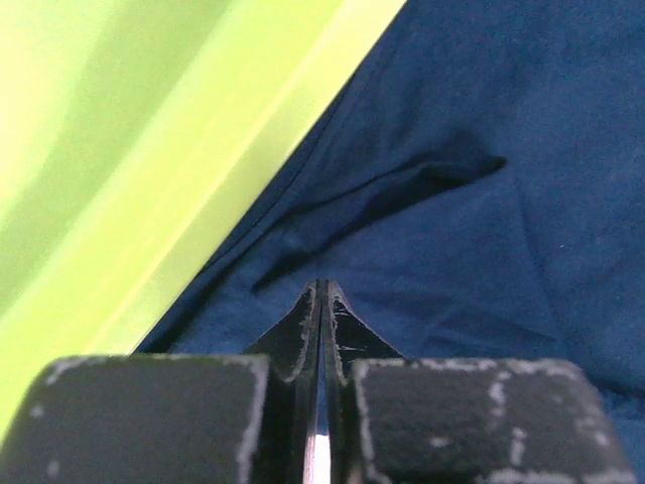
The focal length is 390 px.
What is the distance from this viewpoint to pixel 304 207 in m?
0.17

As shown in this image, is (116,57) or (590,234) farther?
(590,234)

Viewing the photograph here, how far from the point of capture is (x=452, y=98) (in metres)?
0.16

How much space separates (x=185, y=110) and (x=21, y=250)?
0.291ft

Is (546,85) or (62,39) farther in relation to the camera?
(546,85)

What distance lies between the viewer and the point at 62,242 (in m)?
0.15

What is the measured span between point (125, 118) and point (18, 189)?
50mm

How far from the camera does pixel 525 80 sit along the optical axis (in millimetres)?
159

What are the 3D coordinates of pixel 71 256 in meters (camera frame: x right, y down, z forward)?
(-0.100, 0.006, 0.154)

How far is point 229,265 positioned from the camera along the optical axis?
175 millimetres

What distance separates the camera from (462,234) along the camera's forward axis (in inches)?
7.02

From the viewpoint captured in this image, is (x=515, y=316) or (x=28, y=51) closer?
(x=28, y=51)

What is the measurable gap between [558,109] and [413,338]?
0.12m

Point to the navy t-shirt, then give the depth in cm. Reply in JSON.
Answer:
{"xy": [484, 262], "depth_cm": 18.6}

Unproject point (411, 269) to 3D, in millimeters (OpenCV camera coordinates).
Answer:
(42, 13, 183)

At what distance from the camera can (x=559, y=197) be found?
0.18 m

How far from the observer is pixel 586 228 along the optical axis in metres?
0.19

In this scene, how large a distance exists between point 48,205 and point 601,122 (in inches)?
9.21
